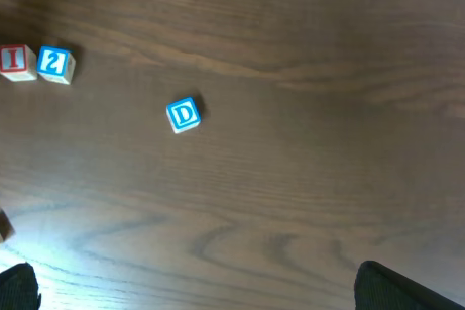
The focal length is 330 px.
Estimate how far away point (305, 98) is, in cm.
40.8
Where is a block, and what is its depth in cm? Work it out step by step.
Location: (56, 63)
Edge pixels: (39, 61), (73, 68)
Size in the image = √((73 − 39)² + (68 − 61)²) = 35 px
Real size ≈ 3.6 cm
Depth = focal length × real size ÷ size in the image = 330 × 3.6 ÷ 35 = 33.9 cm
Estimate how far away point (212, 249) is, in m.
0.39
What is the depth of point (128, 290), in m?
0.38
